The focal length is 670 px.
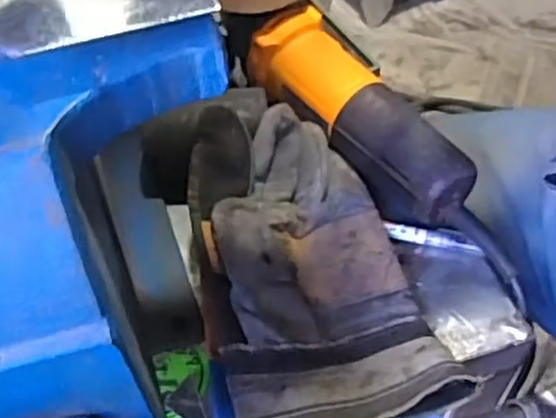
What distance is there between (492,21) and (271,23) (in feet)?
3.749

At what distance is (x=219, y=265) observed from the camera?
17.50 inches

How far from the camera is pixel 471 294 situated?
475 millimetres

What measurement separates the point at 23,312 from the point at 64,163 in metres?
0.057

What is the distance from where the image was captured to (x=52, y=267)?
0.235m

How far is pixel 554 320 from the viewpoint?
53.3cm

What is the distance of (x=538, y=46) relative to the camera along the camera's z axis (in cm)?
150.3

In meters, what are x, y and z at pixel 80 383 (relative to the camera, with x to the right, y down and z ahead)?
(-0.083, 0.073, 0.269)

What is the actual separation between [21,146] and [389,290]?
0.984 feet

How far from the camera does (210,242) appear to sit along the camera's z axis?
0.449 meters

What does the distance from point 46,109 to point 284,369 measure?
236 mm

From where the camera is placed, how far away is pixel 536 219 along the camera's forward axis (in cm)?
54.9

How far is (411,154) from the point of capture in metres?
0.488

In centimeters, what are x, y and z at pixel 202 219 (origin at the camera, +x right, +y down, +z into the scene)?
(-5.2, 0.8, 45.8)

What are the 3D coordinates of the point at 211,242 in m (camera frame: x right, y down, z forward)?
(-0.046, 0.023, 0.449)

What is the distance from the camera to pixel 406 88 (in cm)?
143.7

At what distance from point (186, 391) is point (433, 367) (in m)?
0.158

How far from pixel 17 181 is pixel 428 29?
1431mm
